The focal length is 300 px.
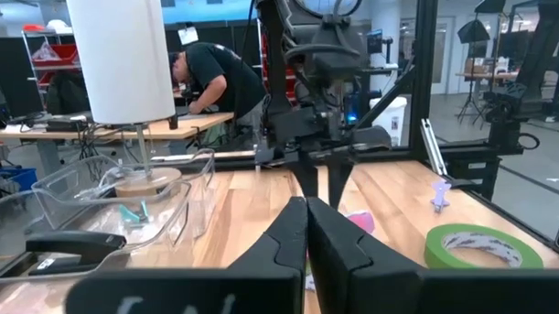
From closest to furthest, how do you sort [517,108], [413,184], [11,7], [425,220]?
1. [425,220]
2. [413,184]
3. [517,108]
4. [11,7]

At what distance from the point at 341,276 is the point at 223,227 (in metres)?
0.48

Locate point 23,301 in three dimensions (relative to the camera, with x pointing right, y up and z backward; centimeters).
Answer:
(-30.9, -17.5, -35.3)

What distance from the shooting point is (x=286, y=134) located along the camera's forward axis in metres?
0.36

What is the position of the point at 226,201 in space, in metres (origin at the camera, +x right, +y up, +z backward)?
(-0.111, -0.094, -0.620)

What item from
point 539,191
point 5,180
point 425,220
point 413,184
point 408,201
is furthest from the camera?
point 5,180

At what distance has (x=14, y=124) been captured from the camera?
8.106ft

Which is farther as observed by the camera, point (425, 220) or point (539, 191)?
point (539, 191)

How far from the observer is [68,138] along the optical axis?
91.53 inches

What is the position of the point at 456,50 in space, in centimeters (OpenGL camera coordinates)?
(252.3, 150.7, -417.7)

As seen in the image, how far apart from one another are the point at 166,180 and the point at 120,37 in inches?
11.97

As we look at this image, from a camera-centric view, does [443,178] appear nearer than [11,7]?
Yes

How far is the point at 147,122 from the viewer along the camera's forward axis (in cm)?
60.0

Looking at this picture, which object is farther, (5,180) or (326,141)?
(5,180)

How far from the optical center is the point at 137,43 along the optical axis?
0.56 meters

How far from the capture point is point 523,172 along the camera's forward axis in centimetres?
276.9

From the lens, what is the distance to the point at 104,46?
54.0 centimetres

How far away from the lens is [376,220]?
49.9 centimetres

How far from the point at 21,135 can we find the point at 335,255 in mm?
2908

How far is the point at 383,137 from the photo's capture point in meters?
0.35

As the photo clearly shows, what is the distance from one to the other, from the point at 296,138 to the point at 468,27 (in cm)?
483.4

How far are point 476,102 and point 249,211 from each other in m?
4.55

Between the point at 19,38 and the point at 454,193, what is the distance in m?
5.37
